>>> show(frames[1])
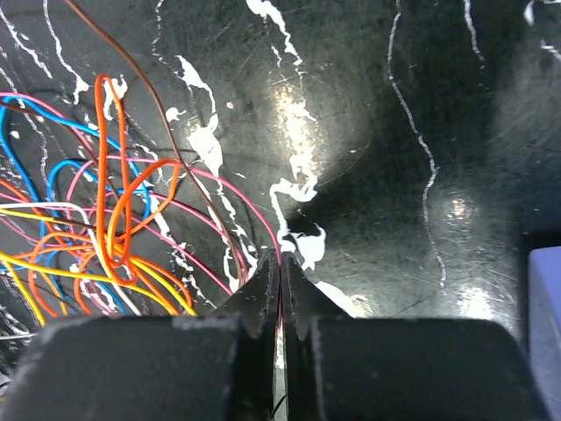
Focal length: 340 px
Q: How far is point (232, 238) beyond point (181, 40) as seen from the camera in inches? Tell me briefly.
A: Around 1.6 inches deeper.
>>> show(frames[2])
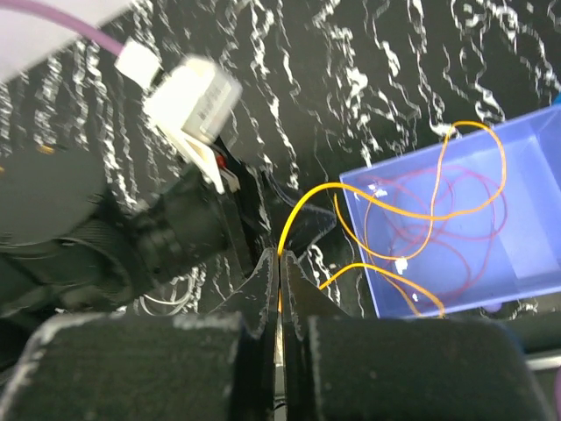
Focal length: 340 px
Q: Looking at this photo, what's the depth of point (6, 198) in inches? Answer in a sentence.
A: That's 5.8 inches.
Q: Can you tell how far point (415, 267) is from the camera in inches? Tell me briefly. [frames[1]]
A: 5.5 inches or so.
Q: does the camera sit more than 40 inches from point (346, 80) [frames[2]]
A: No.
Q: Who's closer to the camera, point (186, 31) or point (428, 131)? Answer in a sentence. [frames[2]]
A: It's point (428, 131).
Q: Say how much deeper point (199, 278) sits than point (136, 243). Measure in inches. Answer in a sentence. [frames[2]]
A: Depth difference is 12.0 inches.
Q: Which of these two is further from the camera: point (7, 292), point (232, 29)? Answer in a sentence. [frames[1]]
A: Point (7, 292) is further away.
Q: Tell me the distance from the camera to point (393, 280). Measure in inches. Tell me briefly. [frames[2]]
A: Approximately 16.4 inches.
